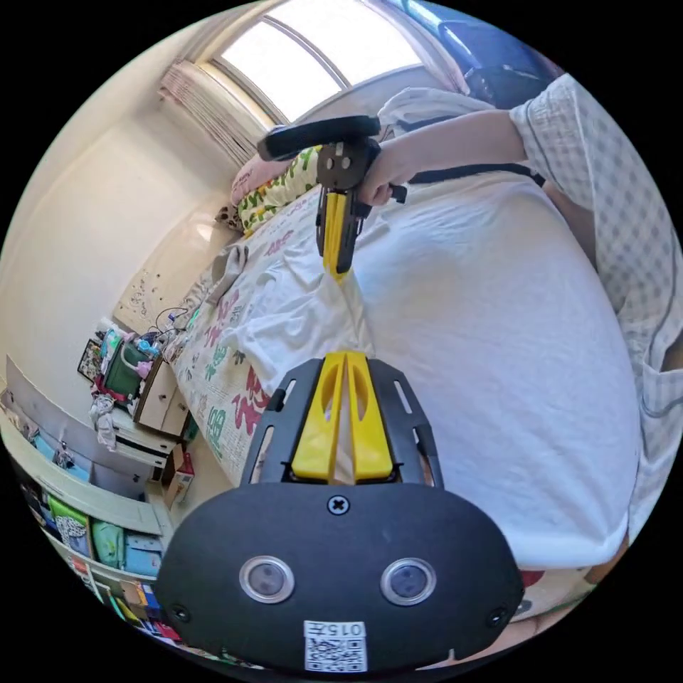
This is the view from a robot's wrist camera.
How far back from the lens is the surface at (432,326)?
[A] 30.5 centimetres [B] 45.3 centimetres [C] 20.5 centimetres
C
As seen in the photo, which lies farther from the camera: the surface at (231,210) or the surface at (235,375)?
[A] the surface at (231,210) [B] the surface at (235,375)
A
How much farther away does the surface at (230,232) sit than the surface at (369,420)?
[A] 63.6 centimetres [B] 180.9 centimetres [C] 107.3 centimetres
B
Which is the more distant of the surface at (245,228) and the surface at (489,491)?
[A] the surface at (245,228) [B] the surface at (489,491)
A
